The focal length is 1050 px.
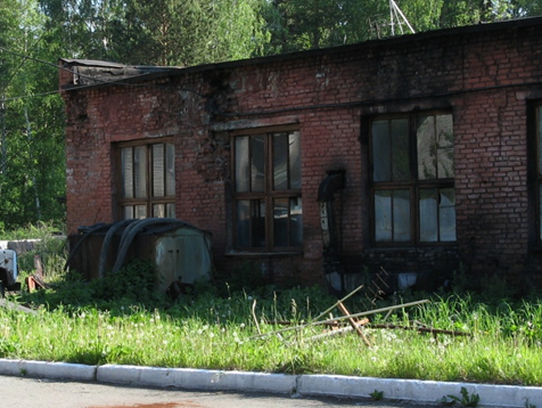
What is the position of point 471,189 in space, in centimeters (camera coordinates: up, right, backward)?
(20, 287, -1527)

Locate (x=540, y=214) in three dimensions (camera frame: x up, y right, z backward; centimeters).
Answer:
(-15, 374, -1493)

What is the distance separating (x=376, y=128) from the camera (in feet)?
53.8

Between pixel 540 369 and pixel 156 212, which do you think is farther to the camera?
pixel 156 212

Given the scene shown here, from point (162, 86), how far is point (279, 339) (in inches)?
340

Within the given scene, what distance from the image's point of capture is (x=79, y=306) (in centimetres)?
1569

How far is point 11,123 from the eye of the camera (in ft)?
170

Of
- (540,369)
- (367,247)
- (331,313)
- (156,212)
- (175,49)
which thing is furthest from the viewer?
(175,49)

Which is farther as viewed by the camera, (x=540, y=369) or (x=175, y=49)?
(x=175, y=49)

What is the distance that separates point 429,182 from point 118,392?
7.01m

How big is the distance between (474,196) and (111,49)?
33.9 m

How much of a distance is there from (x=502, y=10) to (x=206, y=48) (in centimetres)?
1522

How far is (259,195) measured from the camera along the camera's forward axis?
17.7m

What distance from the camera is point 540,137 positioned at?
14.9 m

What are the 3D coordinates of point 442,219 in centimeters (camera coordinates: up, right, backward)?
(-23, 253, -1580)

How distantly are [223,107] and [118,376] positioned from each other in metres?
7.68

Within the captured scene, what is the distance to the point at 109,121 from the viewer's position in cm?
1978

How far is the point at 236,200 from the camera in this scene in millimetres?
18073

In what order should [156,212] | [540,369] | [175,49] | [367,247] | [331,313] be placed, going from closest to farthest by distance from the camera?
[540,369] < [331,313] < [367,247] < [156,212] < [175,49]

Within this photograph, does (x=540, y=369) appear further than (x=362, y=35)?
No

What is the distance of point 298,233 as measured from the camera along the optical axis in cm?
1734

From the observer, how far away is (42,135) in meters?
50.9

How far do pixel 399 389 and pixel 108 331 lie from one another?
15.1 ft
